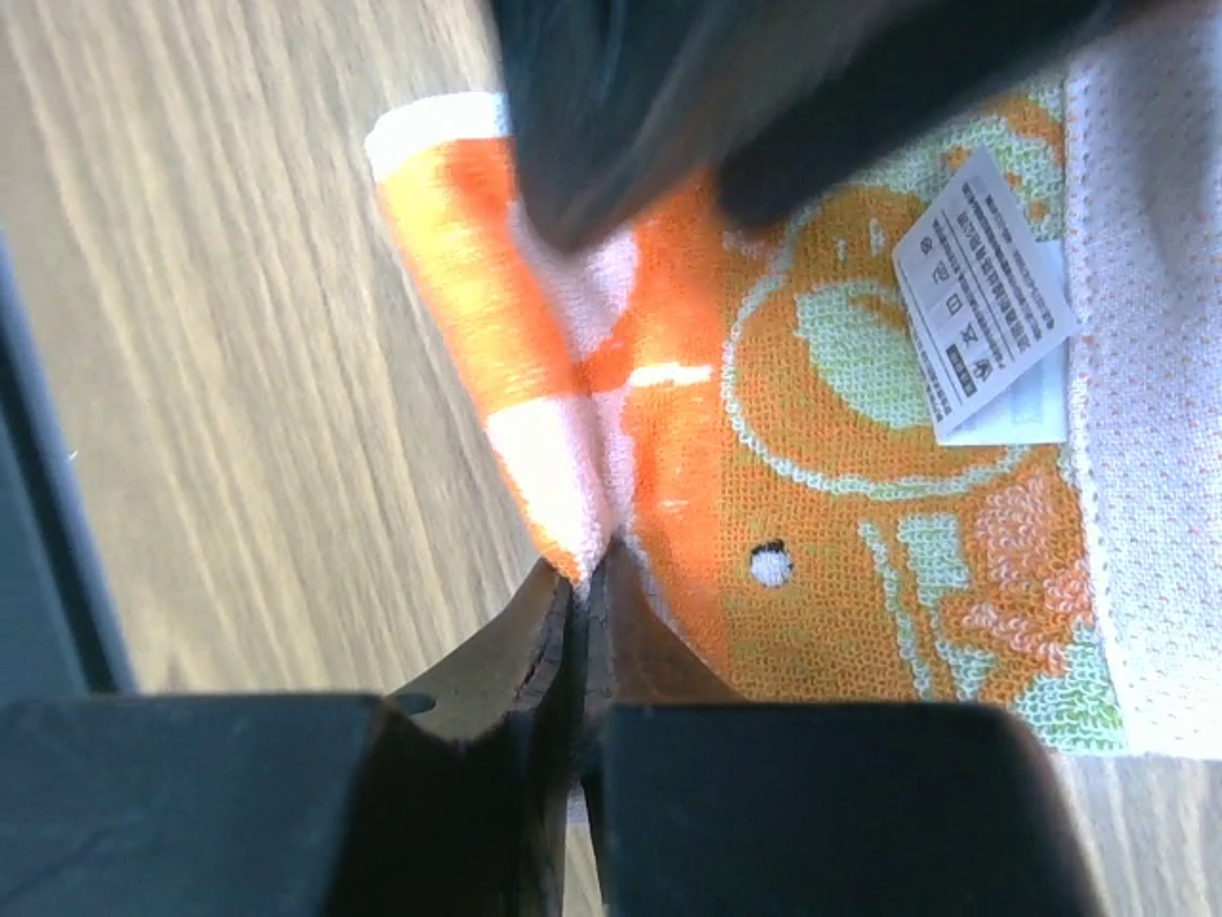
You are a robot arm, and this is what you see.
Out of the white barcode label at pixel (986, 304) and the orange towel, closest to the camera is the white barcode label.
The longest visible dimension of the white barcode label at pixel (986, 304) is 0.030m.
